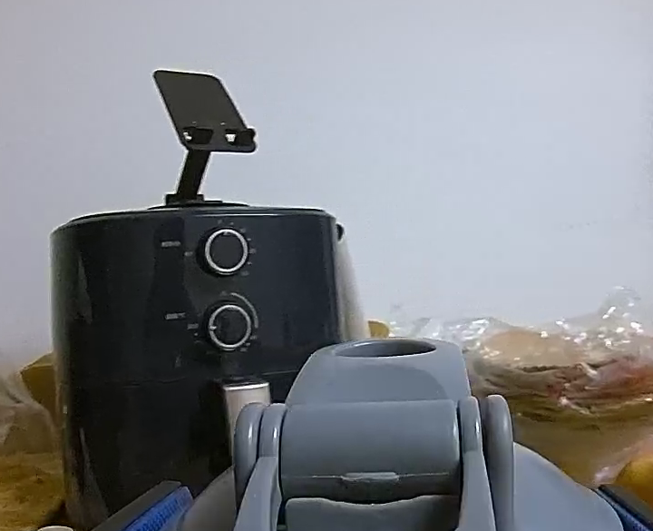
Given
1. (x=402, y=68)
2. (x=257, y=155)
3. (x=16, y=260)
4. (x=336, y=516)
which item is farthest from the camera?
(x=402, y=68)

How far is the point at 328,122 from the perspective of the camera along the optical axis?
3.556 feet

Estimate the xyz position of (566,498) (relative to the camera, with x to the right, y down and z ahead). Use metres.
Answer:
(0.039, 0.038, 0.102)

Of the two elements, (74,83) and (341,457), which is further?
(74,83)

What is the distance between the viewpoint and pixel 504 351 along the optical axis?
0.631 meters

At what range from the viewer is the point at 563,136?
50.29 inches

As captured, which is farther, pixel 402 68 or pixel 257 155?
pixel 402 68

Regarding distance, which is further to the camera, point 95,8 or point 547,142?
point 547,142

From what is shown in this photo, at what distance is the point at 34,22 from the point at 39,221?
30.4 cm

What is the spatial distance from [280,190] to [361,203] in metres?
0.139

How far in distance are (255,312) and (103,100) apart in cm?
56.8

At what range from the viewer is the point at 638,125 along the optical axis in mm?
1368

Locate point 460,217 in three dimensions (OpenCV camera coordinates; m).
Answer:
(0.234, -0.087, 1.174)

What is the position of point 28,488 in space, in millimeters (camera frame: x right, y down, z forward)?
(-330, 233, 658)

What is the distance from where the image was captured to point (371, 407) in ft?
0.339

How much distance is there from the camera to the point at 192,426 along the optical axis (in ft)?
1.650

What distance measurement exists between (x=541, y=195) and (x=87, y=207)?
821 mm

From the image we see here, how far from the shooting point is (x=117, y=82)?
95.2 centimetres

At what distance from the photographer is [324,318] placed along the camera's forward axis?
1.925 ft

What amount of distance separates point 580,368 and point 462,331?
0.194 m

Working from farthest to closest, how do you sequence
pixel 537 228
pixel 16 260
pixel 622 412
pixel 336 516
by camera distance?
pixel 537 228 > pixel 16 260 > pixel 622 412 > pixel 336 516

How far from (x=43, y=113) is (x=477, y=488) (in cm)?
95.8

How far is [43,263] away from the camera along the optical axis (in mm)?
898
